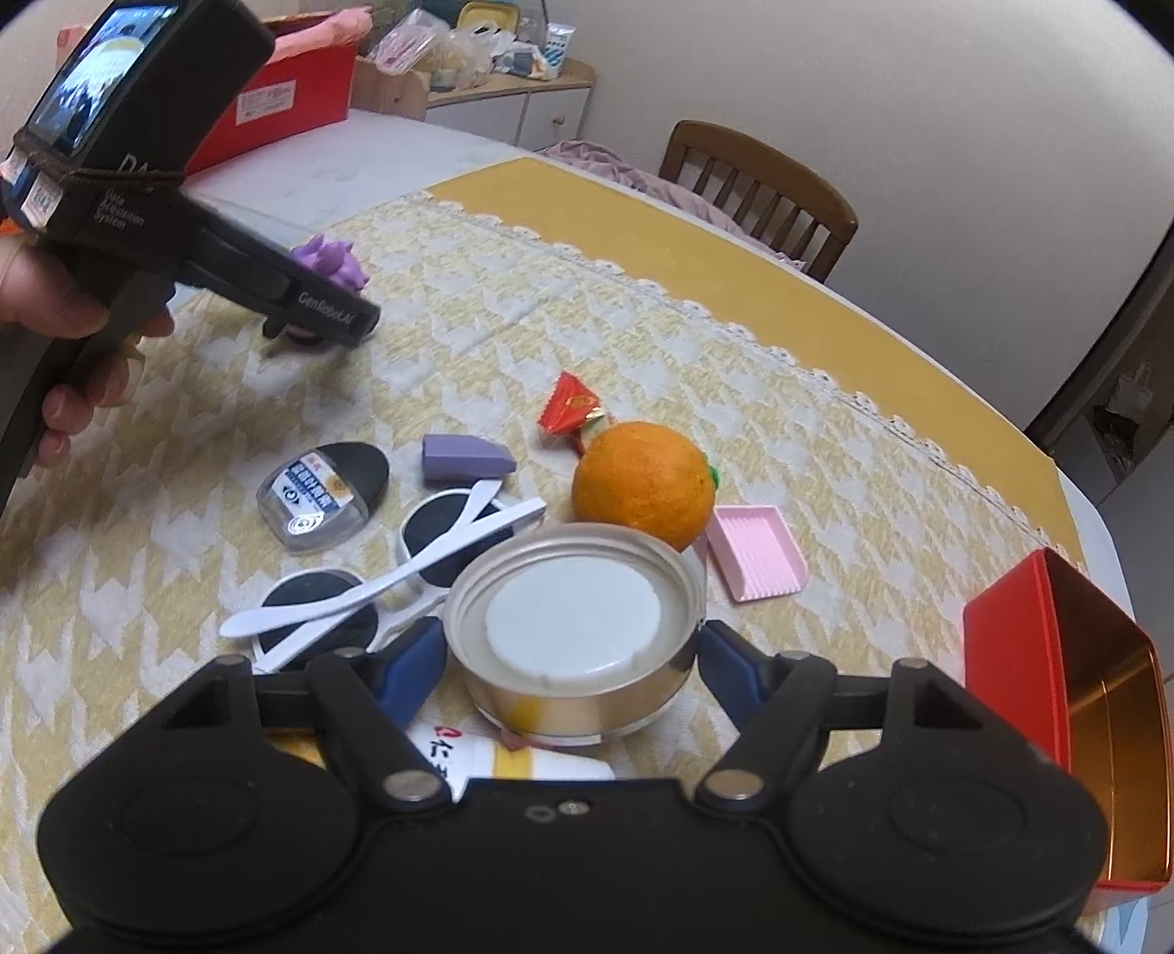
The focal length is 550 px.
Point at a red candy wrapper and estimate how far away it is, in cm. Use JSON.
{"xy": [572, 411], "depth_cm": 23.6}
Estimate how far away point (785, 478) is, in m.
0.278
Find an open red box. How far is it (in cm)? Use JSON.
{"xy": [1027, 646], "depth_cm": 18.9}
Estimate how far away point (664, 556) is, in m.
0.146
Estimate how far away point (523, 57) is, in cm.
75.6
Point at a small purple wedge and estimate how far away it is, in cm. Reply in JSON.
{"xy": [465, 456], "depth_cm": 20.8}
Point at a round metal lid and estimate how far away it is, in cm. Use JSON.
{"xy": [577, 632], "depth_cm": 13.3}
